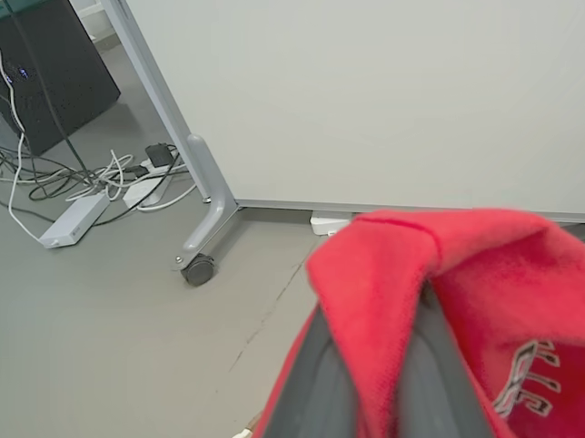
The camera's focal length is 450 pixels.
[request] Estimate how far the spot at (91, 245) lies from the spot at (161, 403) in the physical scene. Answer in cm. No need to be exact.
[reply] Roughly 59 cm in a straight line.
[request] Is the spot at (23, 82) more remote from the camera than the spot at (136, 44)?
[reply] yes
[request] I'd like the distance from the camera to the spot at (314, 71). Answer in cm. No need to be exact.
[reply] About 70 cm from the camera.
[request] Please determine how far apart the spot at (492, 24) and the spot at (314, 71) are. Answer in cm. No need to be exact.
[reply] About 28 cm.
